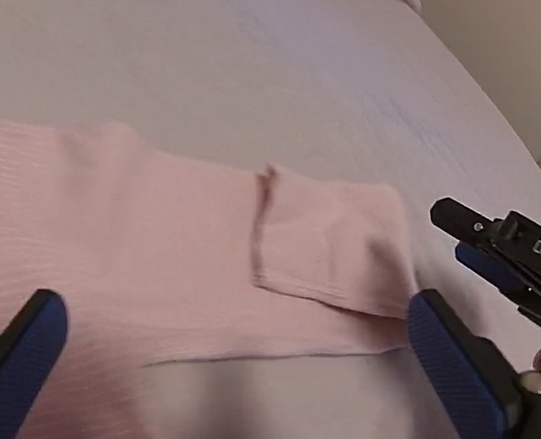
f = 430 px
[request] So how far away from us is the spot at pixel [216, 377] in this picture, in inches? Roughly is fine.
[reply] 8 in.
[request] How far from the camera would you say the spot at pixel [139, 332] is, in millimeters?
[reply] 208 mm.
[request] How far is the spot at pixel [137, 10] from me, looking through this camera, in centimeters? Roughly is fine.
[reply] 35 cm.
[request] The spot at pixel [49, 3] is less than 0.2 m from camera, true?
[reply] No.
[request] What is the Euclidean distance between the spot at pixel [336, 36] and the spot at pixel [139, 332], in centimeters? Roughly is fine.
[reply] 44 cm.
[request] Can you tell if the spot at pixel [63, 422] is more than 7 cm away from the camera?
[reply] Yes.
